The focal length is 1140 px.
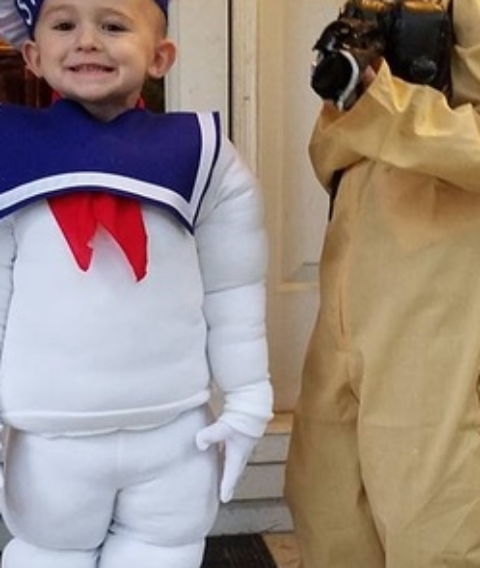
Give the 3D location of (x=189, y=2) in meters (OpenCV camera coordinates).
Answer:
(-0.11, -0.62, 2.52)

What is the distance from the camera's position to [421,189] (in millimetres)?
1646

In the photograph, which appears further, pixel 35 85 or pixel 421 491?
pixel 35 85

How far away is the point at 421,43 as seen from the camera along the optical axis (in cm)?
148

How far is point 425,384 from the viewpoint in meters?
1.65

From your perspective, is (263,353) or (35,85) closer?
(263,353)

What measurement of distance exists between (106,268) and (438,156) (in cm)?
46

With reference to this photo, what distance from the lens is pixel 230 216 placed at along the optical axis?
1.61 metres

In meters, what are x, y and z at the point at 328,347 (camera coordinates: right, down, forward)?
(0.14, 0.10, 1.77)

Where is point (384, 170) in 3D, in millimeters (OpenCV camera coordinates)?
(214, -168, 1687)

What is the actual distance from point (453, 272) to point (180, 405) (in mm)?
435

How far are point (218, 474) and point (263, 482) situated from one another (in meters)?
0.94

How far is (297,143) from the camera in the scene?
2699 millimetres

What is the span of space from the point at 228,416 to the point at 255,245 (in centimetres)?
25

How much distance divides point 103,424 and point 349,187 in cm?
54

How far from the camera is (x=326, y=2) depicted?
2666 mm

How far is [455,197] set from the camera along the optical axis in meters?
1.63

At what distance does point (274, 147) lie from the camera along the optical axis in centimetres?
268

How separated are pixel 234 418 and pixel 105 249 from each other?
1.00 feet

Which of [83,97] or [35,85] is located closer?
[83,97]

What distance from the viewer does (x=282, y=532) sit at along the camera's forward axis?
2.61 m
